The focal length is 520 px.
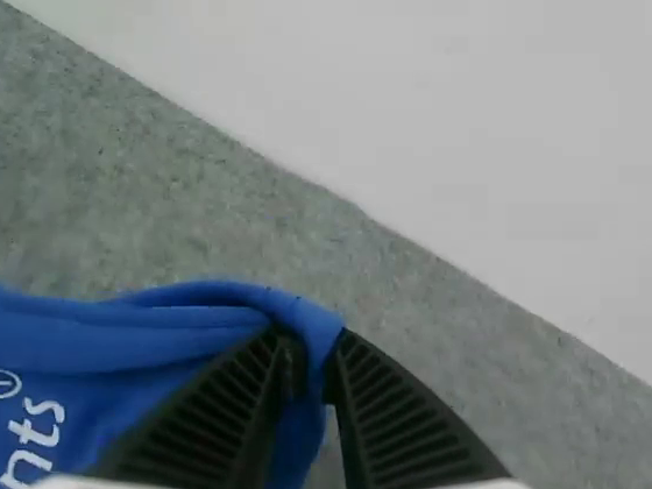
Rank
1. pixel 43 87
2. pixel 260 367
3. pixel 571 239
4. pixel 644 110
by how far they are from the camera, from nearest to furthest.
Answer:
pixel 260 367, pixel 43 87, pixel 644 110, pixel 571 239

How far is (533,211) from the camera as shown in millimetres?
364

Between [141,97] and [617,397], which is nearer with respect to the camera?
[141,97]

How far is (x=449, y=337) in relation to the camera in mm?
334

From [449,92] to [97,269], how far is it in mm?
221

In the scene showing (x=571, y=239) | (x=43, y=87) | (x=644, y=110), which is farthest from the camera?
(x=571, y=239)

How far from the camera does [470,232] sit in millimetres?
378

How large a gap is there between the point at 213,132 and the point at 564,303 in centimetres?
29.0

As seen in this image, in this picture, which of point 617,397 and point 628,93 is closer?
point 628,93

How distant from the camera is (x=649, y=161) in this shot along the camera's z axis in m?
0.331

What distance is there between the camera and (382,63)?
1.031 ft

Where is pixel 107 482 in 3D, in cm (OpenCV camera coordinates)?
(-3.1, 3.4, 7.6)

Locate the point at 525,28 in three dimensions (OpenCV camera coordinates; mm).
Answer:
(112, -121, 290)

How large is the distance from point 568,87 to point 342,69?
136 mm

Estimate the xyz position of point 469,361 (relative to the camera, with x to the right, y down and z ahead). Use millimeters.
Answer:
(91, 74, 330)

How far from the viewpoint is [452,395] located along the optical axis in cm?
30.4

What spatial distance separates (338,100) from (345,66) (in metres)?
0.022

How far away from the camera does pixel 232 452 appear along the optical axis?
8.9 cm

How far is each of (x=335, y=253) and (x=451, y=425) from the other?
0.769 ft

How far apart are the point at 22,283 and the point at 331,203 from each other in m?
0.190

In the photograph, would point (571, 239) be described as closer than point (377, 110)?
No

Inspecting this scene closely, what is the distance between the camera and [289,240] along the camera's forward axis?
310 millimetres

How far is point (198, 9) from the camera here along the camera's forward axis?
0.310 m
